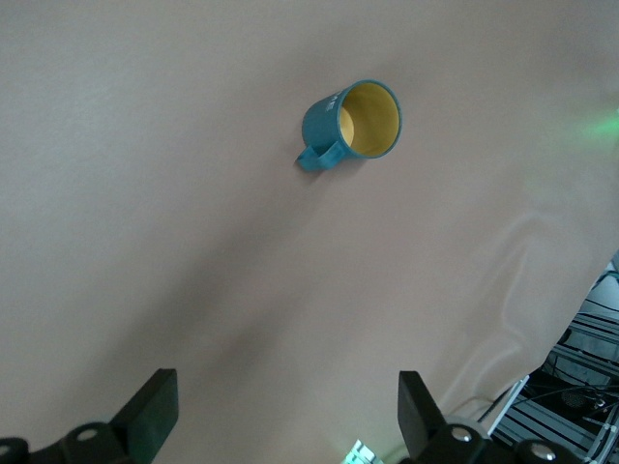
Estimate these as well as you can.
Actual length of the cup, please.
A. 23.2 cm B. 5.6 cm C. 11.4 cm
C

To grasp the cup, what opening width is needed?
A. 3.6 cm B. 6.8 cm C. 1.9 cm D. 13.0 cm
B

